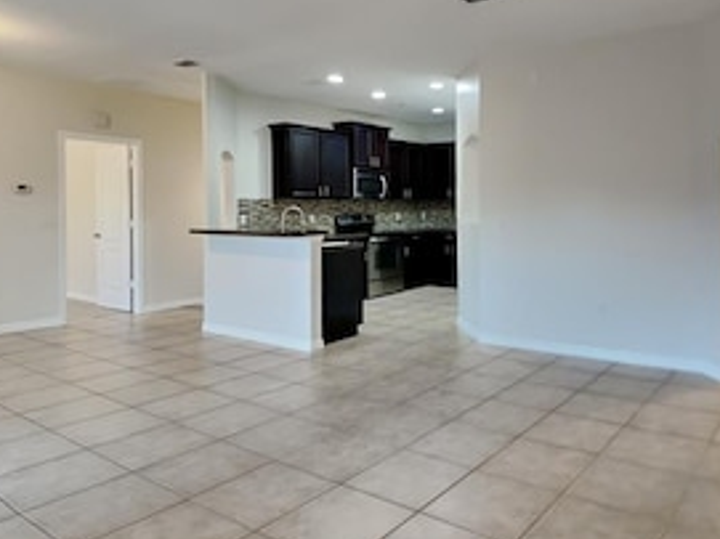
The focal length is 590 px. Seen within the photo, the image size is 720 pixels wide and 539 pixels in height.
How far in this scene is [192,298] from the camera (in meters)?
8.37

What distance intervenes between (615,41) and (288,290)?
11.6 feet

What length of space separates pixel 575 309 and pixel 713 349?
1.12 m

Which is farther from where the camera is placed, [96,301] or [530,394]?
[96,301]

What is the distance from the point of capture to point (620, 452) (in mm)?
2873

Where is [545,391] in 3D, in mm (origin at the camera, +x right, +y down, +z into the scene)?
(1326, 838, 3930)

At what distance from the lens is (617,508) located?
2.37 m

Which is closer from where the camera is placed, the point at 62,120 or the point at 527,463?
the point at 527,463

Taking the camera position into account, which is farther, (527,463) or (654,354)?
(654,354)

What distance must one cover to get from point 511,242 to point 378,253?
4027 millimetres

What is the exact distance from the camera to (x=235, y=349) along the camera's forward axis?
5705 mm

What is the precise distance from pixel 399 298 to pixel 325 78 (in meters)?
3.16

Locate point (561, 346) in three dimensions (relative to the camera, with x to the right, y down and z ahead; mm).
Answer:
(1767, 650, 4806)

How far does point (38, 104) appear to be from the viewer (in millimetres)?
6875

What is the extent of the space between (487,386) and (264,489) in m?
1.87

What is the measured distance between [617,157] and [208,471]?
11.5 ft

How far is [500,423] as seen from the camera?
11.3 ft

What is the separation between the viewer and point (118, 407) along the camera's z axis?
4230mm

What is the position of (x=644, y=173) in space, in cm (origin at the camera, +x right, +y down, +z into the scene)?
(221, -74, 416)

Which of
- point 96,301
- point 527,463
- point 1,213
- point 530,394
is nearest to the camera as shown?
point 527,463

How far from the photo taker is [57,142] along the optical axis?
7035 millimetres

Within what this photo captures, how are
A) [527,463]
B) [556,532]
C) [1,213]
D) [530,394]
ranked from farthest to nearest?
[1,213] > [530,394] > [527,463] > [556,532]

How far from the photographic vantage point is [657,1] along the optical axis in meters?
3.50
